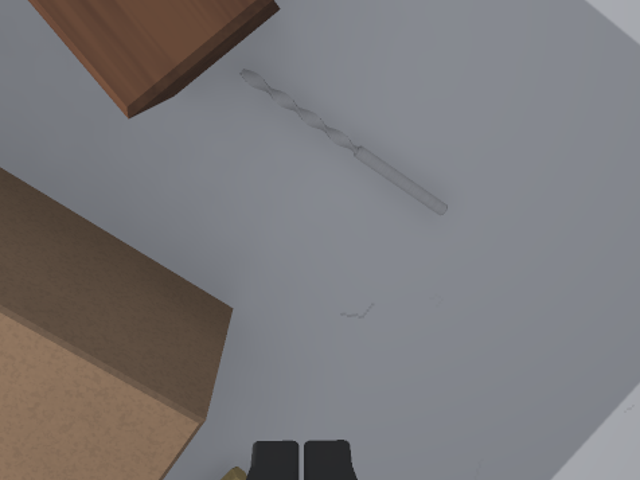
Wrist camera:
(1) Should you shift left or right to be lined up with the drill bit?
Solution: right
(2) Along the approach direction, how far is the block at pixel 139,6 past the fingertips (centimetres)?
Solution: 2.8
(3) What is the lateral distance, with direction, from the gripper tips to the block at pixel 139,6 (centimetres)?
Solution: 2.4 to the left
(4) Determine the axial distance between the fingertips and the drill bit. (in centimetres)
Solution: 6.9
